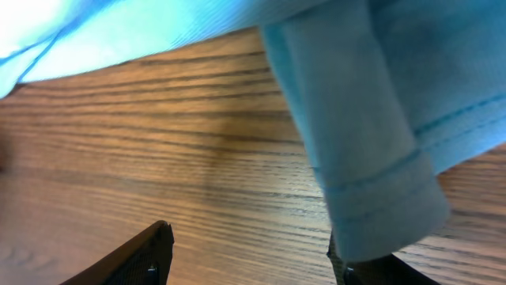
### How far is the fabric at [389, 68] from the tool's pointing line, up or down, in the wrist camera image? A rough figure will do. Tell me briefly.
Go 60 mm up.

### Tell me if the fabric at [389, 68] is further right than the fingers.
Yes

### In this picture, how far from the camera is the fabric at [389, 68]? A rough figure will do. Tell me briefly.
Maybe 69 mm.

